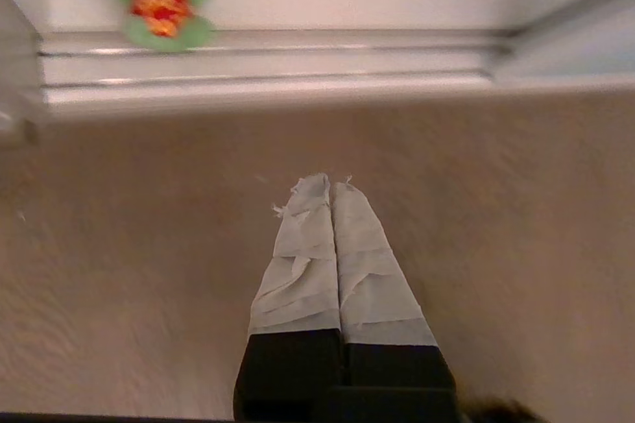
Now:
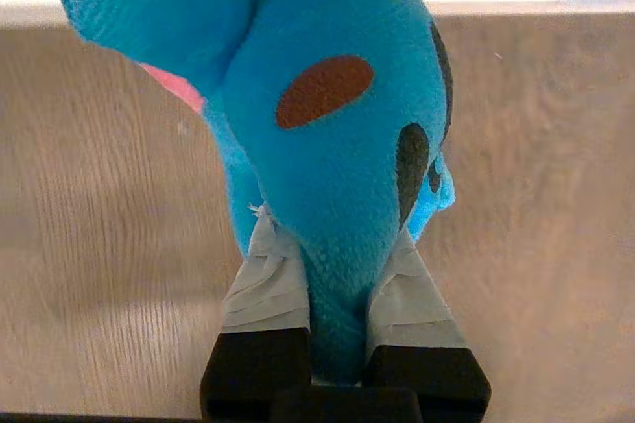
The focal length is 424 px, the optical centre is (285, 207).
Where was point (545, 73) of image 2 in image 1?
[500, 137]
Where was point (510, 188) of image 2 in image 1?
[498, 223]
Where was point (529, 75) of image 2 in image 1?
[489, 139]
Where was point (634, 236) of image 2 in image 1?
[617, 265]
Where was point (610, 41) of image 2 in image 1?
[541, 115]
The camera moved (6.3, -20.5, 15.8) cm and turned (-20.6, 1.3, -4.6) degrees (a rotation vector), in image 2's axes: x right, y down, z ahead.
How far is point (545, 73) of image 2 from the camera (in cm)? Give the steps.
In image 1: (500, 137)
Lens distortion: small
With the camera's turn undone = (500, 137) rotated by (20.6, -1.3, 4.6) degrees = (527, -15)
Shift in y = -15 - 73 = -88 px
Pixels from centre = -15 - 207 = -222 px
Depth = (focal length * move down - pixels from centre * move ahead) / shift = (424 * (-20.5) - (-222) * 15.8) / (-88) = (-8692 - (-3507.6)) / (-88) = -5184.4 / (-88) = 58.9 cm
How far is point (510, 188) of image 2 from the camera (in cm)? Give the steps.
In image 1: (498, 223)
Lens distortion: small
With the camera's turn undone = (498, 223) rotated by (20.6, -1.3, 4.6) degrees = (500, 84)
Shift in y = 84 - 188 = -104 px
Pixels from centre = 84 - 207 = -123 px
Depth = (focal length * move down - pixels from centre * move ahead) / shift = (424 * (-20.5) - (-123) * 15.8) / (-104) = (-8692 - (-1943.4)) / (-104) = -6748.6 / (-104) = 64.9 cm
